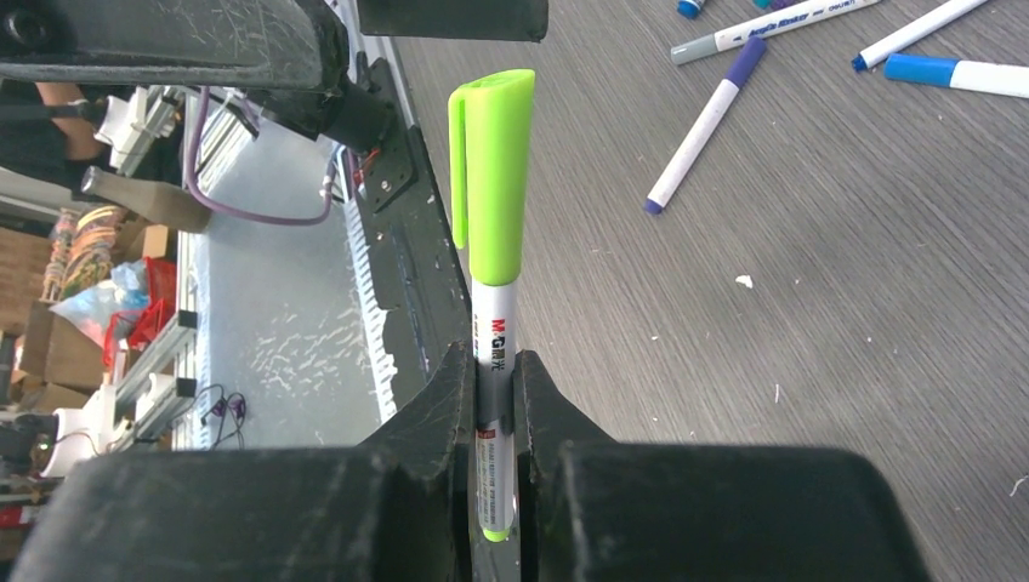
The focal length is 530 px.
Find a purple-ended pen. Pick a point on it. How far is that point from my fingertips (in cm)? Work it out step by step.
Where the fingertips would meet: pixel (497, 361), depth ≈ 14.9 cm
Purple-ended pen: pixel (751, 53), depth ≈ 32.0 cm
Ahead = object depth - fingertip depth = 32.0 - 14.9 = 17.1 cm
Right of the fingertips ≈ 15.3 cm
Down from the fingertips ≈ -16.8 cm
Distance = sqrt(ahead^2 + right^2 + down^2) = sqrt(17.1^2 + 15.3^2 + (-16.8)^2) = 28.4 cm
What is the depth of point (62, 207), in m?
3.511
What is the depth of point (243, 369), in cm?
66.7
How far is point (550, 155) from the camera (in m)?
0.418
